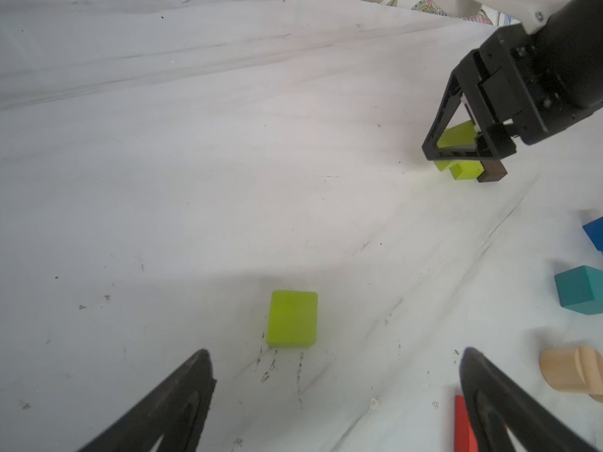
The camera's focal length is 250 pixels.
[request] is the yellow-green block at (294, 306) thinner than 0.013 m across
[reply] No.
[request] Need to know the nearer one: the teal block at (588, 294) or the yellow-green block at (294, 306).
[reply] yellow-green block
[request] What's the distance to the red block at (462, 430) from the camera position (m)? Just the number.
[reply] 0.169
